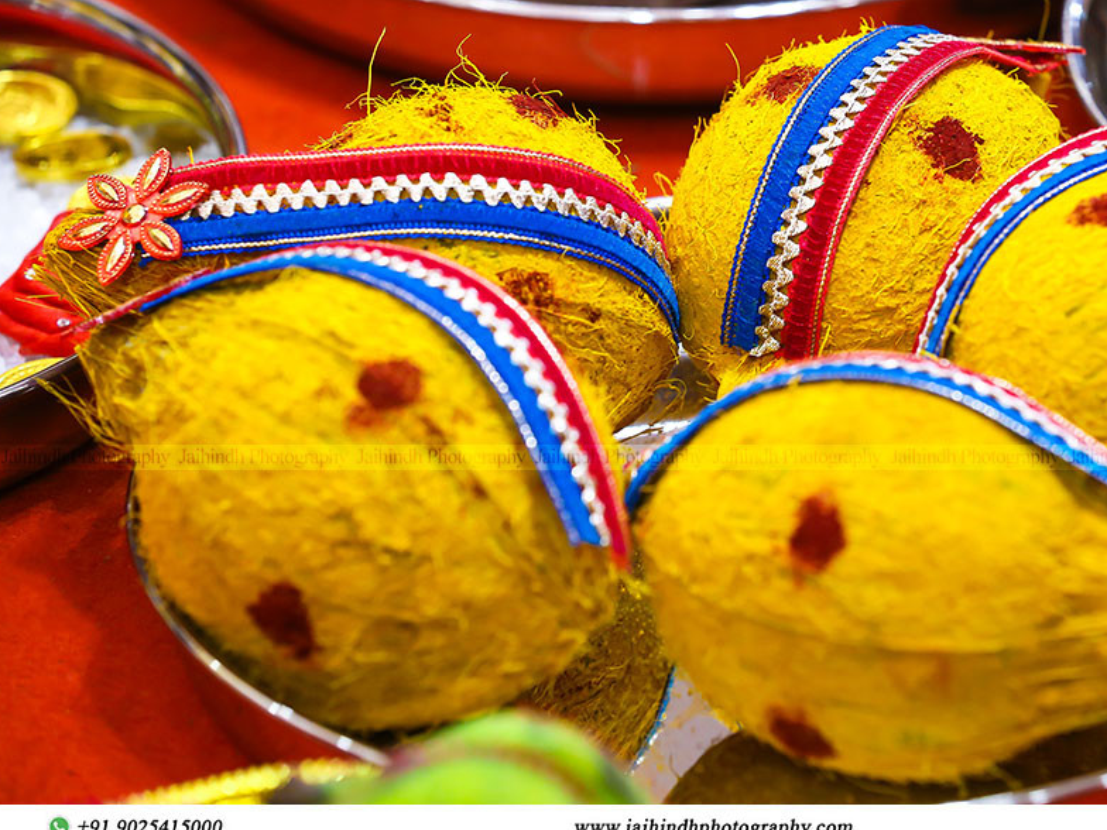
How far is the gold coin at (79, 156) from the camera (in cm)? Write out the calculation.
Edge pixels: (13, 160), (132, 151)
Actual size: about 7.8 cm
Size in the image = sqrt((132 - 13)^2 + (160 - 151)^2) = 119 px
Focal length: about 1360 px
Depth = focal length * actual size / size in the image = 1360 * 7.8 / 119 = 89.1 cm
